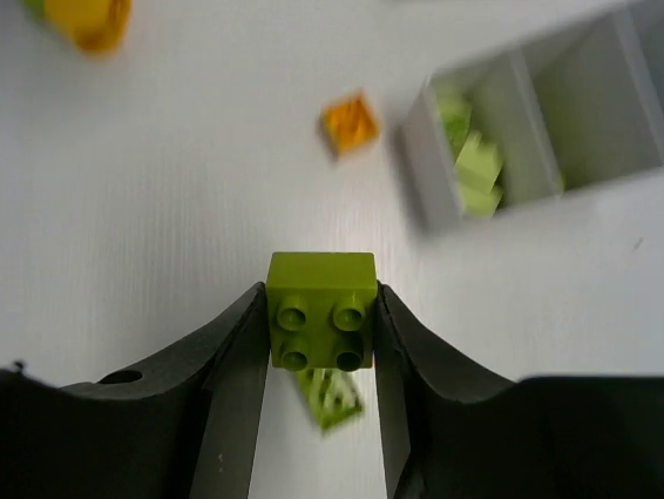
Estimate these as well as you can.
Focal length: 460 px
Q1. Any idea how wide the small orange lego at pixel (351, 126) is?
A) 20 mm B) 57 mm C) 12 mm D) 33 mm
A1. D

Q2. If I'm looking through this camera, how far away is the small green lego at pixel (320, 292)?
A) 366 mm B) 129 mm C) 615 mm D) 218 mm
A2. B

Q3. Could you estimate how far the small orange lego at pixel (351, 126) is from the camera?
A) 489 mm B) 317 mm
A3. B

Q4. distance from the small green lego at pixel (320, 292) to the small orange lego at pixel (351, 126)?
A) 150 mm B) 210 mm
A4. B

